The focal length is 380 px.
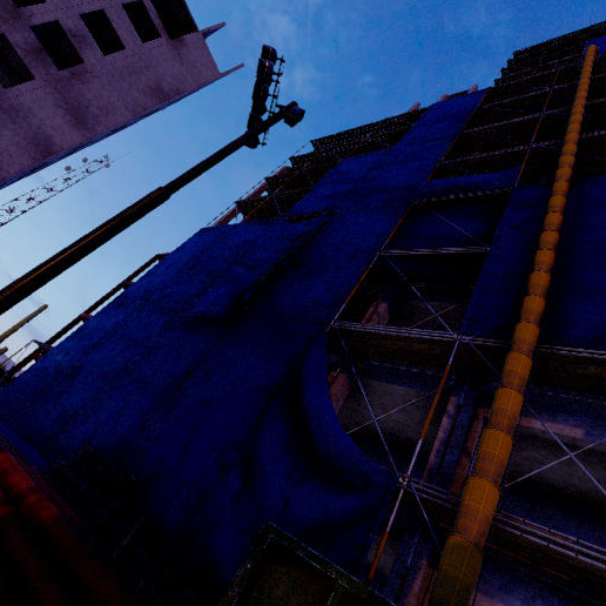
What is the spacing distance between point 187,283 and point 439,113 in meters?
20.7

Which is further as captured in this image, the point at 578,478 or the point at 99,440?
the point at 99,440

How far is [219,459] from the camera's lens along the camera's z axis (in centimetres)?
976

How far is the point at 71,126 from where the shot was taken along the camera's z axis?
26.7 m

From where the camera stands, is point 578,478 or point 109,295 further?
point 109,295

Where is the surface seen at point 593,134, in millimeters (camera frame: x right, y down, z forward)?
(11768, -6876, 15187)

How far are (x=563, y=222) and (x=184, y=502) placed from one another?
12750mm

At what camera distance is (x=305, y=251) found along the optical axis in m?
17.1

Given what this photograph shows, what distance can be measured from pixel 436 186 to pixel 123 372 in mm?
15648

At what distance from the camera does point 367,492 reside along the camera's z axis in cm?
754

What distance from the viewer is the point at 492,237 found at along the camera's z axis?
1339 centimetres

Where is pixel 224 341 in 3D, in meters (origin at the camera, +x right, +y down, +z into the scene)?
(-2.92, 1.38, 13.95)

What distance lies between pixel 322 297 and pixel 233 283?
16.5 feet

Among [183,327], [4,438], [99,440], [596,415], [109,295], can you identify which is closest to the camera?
[4,438]

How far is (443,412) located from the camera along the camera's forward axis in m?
11.6

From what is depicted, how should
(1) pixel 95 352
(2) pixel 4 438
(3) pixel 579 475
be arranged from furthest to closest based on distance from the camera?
1. (1) pixel 95 352
2. (3) pixel 579 475
3. (2) pixel 4 438

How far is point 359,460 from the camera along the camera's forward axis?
786 centimetres

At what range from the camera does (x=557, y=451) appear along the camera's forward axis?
10.1 metres

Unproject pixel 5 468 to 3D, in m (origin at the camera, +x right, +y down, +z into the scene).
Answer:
(-2.20, 1.21, 2.79)

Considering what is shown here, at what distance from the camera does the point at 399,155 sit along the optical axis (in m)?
22.1

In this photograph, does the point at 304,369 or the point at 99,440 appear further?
the point at 99,440

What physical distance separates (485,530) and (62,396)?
52.9ft

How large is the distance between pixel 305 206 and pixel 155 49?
22.9m
